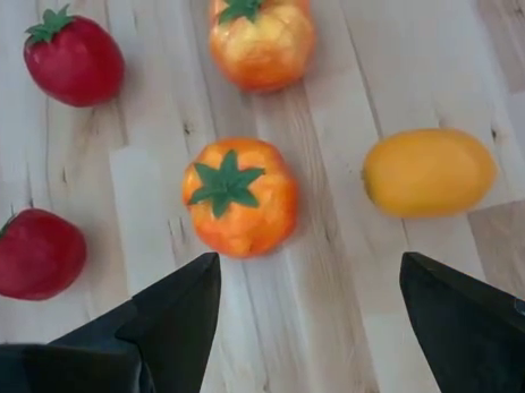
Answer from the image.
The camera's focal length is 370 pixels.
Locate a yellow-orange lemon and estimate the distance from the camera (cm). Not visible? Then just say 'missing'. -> (429, 173), 21 centimetres
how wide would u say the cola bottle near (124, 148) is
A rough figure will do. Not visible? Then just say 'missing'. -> missing
